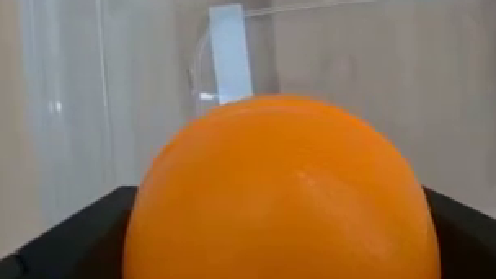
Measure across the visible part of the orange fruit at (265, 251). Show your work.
Real span ≈ 4.8 cm
Opposite edges: (124, 251), (436, 251)
Span in pixels = 436 - 124 = 312 px
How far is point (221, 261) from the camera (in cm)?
7.4
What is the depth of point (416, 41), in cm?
18.2
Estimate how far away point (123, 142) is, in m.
0.19
